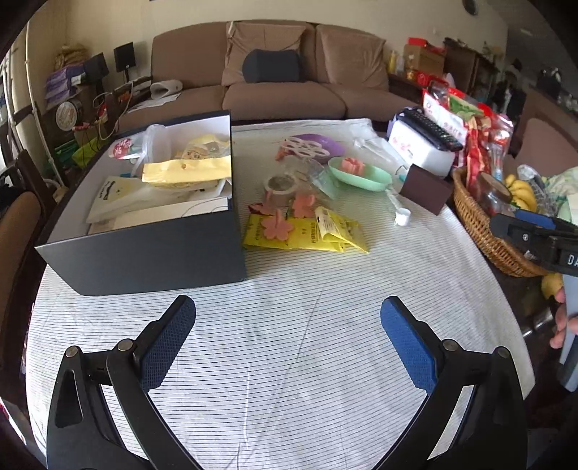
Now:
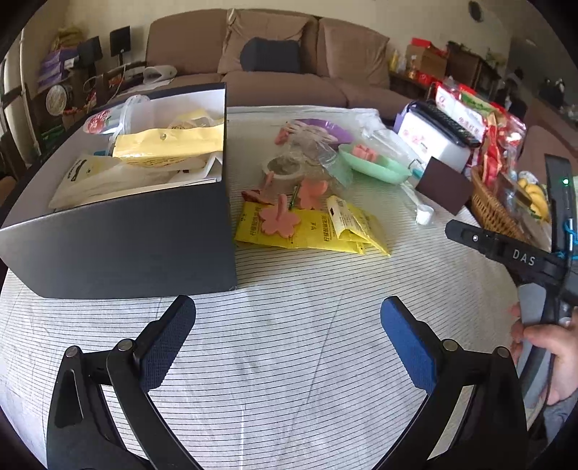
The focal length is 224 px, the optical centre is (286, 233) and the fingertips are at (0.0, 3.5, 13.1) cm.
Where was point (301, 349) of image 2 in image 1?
[292, 322]
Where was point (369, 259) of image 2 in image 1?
[348, 255]
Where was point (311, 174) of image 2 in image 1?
[302, 190]
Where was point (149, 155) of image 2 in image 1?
[173, 181]
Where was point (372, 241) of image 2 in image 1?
[351, 241]
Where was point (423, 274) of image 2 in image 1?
[397, 267]
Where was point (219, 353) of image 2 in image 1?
[233, 325]
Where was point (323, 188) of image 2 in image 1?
[312, 201]
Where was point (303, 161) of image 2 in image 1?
[297, 178]
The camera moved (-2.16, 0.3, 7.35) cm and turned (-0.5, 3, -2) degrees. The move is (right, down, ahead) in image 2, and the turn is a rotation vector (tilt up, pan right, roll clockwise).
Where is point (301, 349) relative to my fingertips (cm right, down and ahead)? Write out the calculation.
In image 1: (292, 322)
Lens distortion: too large to triangulate
Depth ~ 16.9 cm
Right of the camera ~ 1.2 cm
Down from the camera ~ 9.7 cm
Offset = (right, down, depth) - fingertips = (1.2, 9.7, 16.9) - (0.0, 3.5, 13.1) = (1.2, 6.2, 3.8) cm
Between the fingers? no
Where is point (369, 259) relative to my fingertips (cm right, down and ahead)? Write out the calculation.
In image 1: (348, 255)
Lens distortion: small
Corrected for the turn = (348, 255) rotated by (0.5, -3, 2) degrees = (335, 255)
Parallax in x = 335 - 369 = -34 px
Pixels from centre = 335 - 286 = 49 px
Depth = (focal length * move right - pixels from centre * move ahead) / parallax = (224 * (-2.16) - 49 * 7.35) / (-34) = (-483.84 - 360.15) / (-34) = -843.99 / (-34) = 24.8 cm
Right of the camera ~ 9.6 cm
Down from the camera ~ 3.0 cm
Offset = (right, down, depth) - fingertips = (9.6, 3.0, 24.8) - (0.0, 3.5, 13.1) = (9.6, -0.5, 11.7) cm
Between the fingers? no
